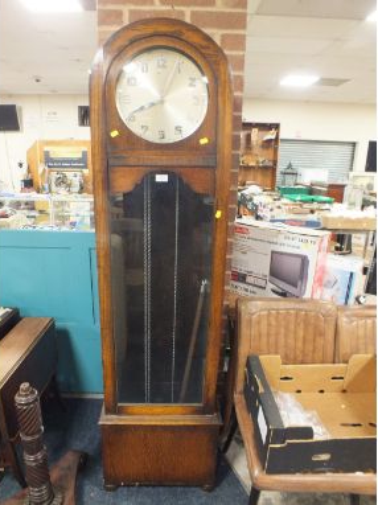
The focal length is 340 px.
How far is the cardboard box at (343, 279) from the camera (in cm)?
176.1
